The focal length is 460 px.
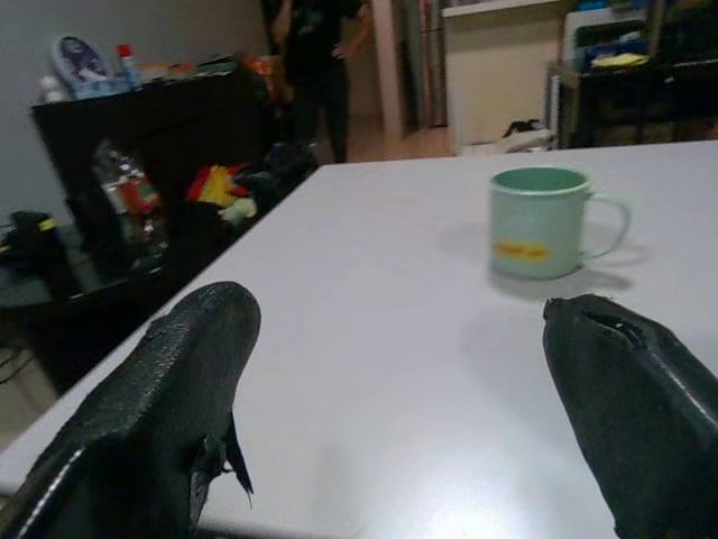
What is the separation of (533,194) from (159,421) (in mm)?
351

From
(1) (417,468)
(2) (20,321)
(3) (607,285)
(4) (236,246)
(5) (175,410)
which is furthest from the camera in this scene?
(2) (20,321)

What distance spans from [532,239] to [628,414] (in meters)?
0.33

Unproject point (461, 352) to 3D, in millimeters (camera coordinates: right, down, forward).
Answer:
(72, 59, 337)

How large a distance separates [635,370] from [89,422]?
0.258 ft

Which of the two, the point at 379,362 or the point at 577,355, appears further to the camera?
the point at 379,362

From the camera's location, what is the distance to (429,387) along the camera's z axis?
1.008 ft

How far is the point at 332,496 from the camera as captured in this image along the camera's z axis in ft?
0.80

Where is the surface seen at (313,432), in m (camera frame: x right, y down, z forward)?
(-0.030, 0.100, 0.284)

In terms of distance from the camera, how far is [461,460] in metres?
0.25

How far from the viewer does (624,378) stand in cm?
7.3

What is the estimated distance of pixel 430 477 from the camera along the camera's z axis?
0.25 metres

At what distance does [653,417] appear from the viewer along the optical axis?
6.7cm

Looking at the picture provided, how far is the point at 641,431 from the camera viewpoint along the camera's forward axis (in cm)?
6.9

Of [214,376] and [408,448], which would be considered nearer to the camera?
[214,376]

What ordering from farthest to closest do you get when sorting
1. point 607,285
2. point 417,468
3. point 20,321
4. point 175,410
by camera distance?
1. point 20,321
2. point 607,285
3. point 417,468
4. point 175,410

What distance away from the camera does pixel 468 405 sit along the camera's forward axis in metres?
0.29

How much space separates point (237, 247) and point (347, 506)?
1.298 ft

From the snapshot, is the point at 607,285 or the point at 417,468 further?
the point at 607,285

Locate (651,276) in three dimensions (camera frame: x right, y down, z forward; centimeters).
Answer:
(24.7, 0.4, 39.1)

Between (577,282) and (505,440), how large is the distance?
19.1cm

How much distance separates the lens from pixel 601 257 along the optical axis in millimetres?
429

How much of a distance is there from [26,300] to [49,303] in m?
0.07
